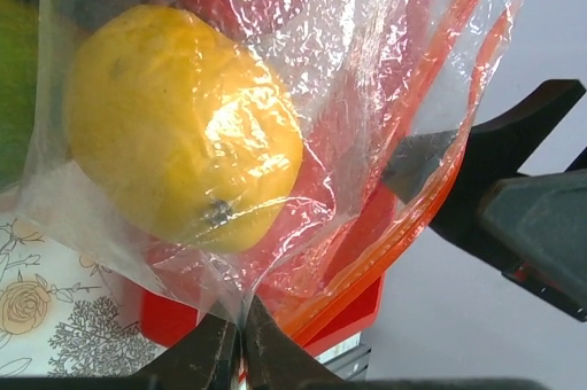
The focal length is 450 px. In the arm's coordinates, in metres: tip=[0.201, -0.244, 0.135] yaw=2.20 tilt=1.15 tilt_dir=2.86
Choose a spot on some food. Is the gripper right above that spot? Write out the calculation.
Food: at (180, 124)
Where the gripper would land: (21, 252)
Gap right in the picture ~ -0.033 m (as if seen from straight overhead; perspective puts the point's pixel right of the landing spot)
Gap up in the picture ~ 0.058 m
Picture right, in the arm's axes = (cos(yaw), sin(yaw)) = (cos(2.20), sin(2.20)) = (-0.589, 0.808)
Picture up, in the arm's axes = (-sin(yaw), cos(yaw)) = (-0.808, -0.589)
Move = gap right * picture right + gap up * picture up = -0.033 * (-0.589, 0.808) + 0.058 * (-0.808, -0.589) = (-0.027, -0.061) m
Goal = tip + move = (0.201, -0.244) + (-0.027, -0.061) = (0.174, -0.305) m
Length of the move = sqrt((-0.027)**2 + (-0.061)**2) = 0.067 m
Lined up (within 0.02 m)? 0.067 >= 0.02, so no
